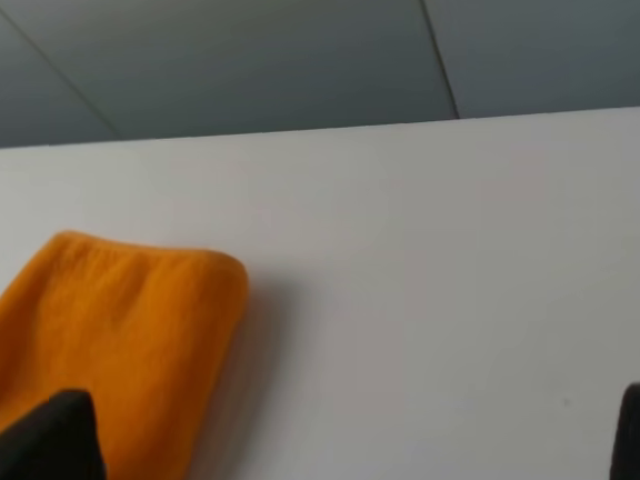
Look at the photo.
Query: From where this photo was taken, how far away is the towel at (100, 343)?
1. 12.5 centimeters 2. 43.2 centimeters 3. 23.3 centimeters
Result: 2.
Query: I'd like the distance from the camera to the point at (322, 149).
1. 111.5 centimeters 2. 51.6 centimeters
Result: 2.
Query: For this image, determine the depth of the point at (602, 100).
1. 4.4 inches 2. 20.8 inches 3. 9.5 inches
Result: 2.
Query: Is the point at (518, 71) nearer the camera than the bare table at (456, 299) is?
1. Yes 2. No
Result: 2.
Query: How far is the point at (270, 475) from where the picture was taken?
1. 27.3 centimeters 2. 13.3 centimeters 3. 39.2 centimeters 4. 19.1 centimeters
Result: 3.
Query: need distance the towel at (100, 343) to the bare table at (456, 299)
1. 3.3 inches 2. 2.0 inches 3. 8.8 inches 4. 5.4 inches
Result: 3.
